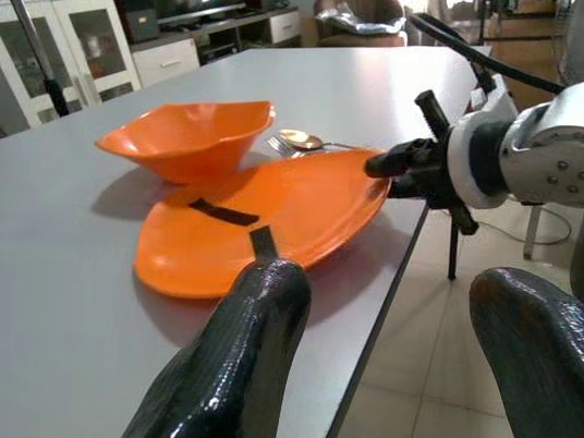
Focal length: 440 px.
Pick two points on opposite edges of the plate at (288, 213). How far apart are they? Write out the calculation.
Actual size ≈ 20.6 cm
Edges: (134, 265), (386, 181)
Size in pixels = √((386 − 134)² + (265 − 181)²) = 266 px
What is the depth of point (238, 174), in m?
0.47
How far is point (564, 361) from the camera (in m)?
0.07
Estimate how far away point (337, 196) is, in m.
0.39
